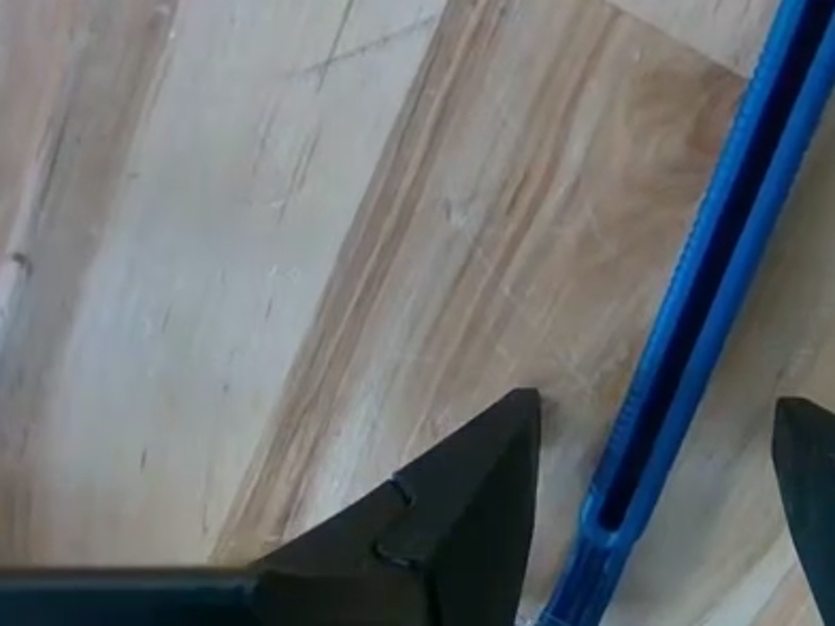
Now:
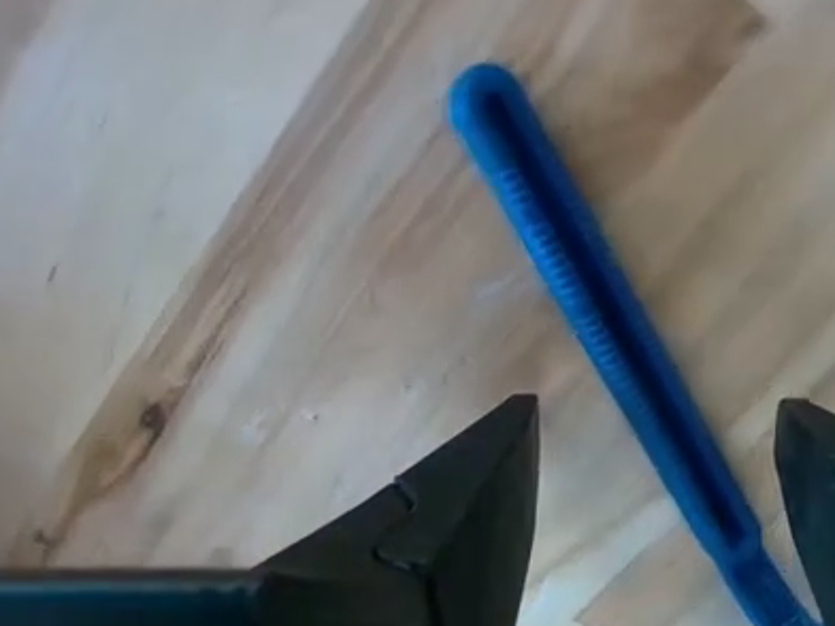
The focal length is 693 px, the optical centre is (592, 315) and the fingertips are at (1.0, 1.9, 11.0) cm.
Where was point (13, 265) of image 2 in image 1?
[109, 456]
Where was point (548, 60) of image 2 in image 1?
[555, 172]
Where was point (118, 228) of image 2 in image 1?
[192, 406]
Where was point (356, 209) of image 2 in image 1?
[403, 348]
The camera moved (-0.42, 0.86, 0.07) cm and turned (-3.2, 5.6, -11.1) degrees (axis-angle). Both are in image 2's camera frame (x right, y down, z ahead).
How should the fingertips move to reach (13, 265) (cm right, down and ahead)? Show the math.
Match in image 1: (109, 456)
Lens distortion: small
Corrected for the turn = (109, 456) rotated by (3.2, -5.6, 11.1) degrees = (-12, 317)
Shift in y = 317 − 265 = 52 px
Pixels from centre = 317 − 315 = 2 px
Depth = (focal length × move down − pixels from centre × move ahead) ÷ shift = (693 × 0.86 − 2 × 0.07) ÷ 52 = (595.98 − 0.14) ÷ 52 = 595.84 ÷ 52 = 11.5 cm
Right of the camera = (x − centre x) × depth ÷ focal length = (13 − 592) × 11.5 ÷ 693 = -9.6 cm
Down from the camera = (y − centre y) × depth ÷ focal length = (265 − 315) × 11.5 ÷ 693 = -0.8 cm
From the fingertips = (right, down, depth) − fingertips = (-9.6, -0.8, 11.5) − (1.0, 1.9, 11.0) = (-10.6, -2.7, 0.5) cm
If I closed now, would that point be between the fingertips? no
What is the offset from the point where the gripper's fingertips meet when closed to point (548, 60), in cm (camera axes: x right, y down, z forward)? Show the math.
Match in image 1: (555, 172)
Lens distortion: small
Corrected for the turn = (555, 172) rotated by (3.2, -5.6, 11.1) degrees = (519, 119)
Shift in y = 119 − 60 = 59 px
Pixels from centre = 119 − 315 = -196 px
Depth = (focal length × move down − pixels from centre × move ahead) ÷ shift = (693 × 0.86 − (-196) × 0.07) ÷ 59 = (595.98 − (-13.72)) ÷ 59 = 609.7 ÷ 59 = 10.3 cm
Right of the camera = (x − centre x) × depth ÷ focal length = (548 − 592) × 10.3 ÷ 693 = -0.7 cm
Down from the camera = (y − centre y) × depth ÷ focal length = (60 − 315) × 10.3 ÷ 693 = -3.8 cm
From the fingertips = (right, down, depth) − fingertips = (-0.7, -3.8, 10.3) − (1.0, 1.9, 11.0) = (-1.7, -5.7, -0.7) cm
If I closed now, would that point be between the fingertips? no
